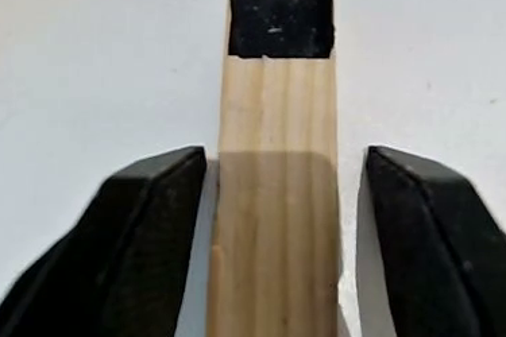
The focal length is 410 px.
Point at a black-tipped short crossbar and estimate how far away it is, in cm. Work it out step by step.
Position in the image: (278, 96)
Opposite edges: (216, 207), (338, 209)
Apparent size = √((338 - 216)² + (209 - 207)²) = 122 px
Physical size ≈ 2.7 cm
Distance from the camera = focal length · physical size / apparent size = 410 · 2.7 / 122 = 9.1 cm
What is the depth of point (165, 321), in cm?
8.0
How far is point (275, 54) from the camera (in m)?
0.101
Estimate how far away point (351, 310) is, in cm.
8.9
